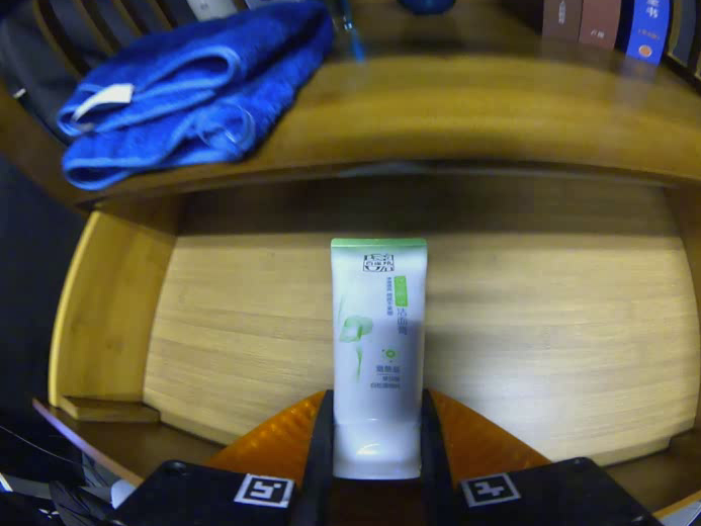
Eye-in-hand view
nearer the camera? the wooden countertop at pixel (494, 107) or the open wooden drawer at pixel (534, 335) Out of the wooden countertop at pixel (494, 107) and the open wooden drawer at pixel (534, 335), closest to the camera is the wooden countertop.
Which is the more faraway one, the folded blue towel at pixel (195, 97) or pixel (216, 398)? Between the folded blue towel at pixel (195, 97) and pixel (216, 398), the more distant from the lens is pixel (216, 398).
What's the depth to pixel (352, 303)? From the lens, pixel (352, 303) is about 12.5 cm away.
Give me the depth of pixel (436, 245). Seen from the camera, pixel (436, 245) lies at a depth of 24.7 cm.
